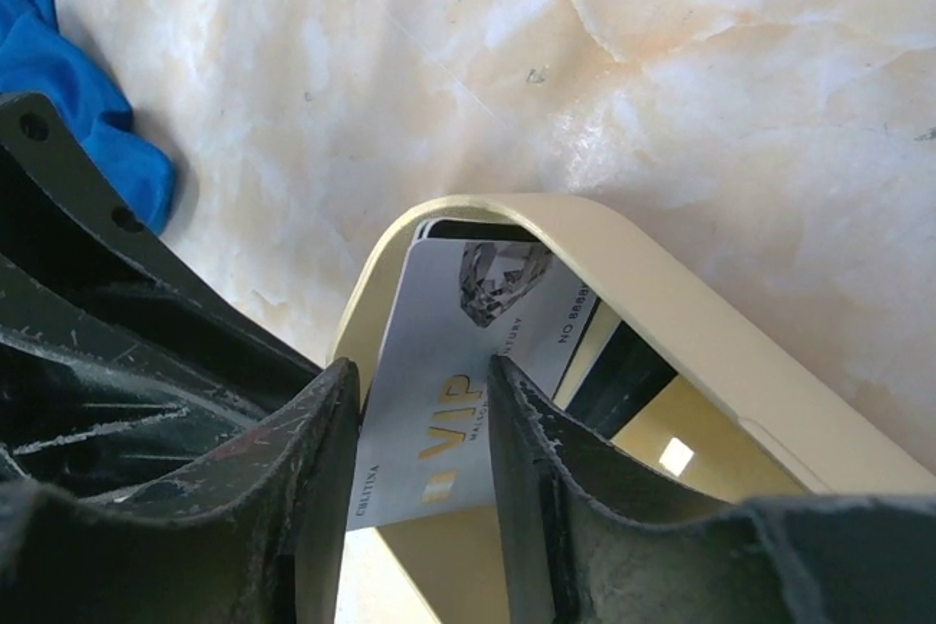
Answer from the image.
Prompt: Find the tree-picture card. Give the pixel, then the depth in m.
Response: not in the image

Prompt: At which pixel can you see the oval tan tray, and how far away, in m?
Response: (694, 350), 0.104 m

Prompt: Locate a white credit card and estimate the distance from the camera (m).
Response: (450, 350), 0.138 m

